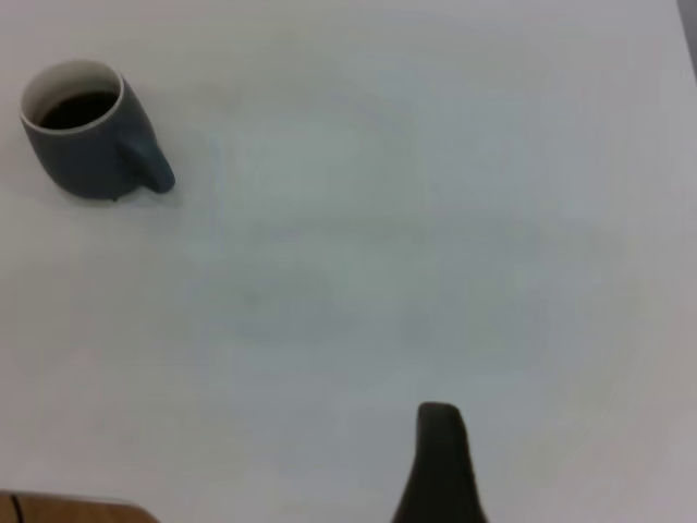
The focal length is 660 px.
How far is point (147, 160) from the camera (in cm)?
53.3
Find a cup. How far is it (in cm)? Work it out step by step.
Position in the image: (93, 143)
Opposite edges: (39, 160), (145, 112)
Size in pixels = √((145 - 39)² + (160 - 112)²) = 116 px
True size ≈ 9.1 cm
Depth = focal length × true size / size in pixels = 660 × 9.1 / 116 = 51.8 cm
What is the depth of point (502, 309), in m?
0.523
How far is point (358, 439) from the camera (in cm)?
47.3
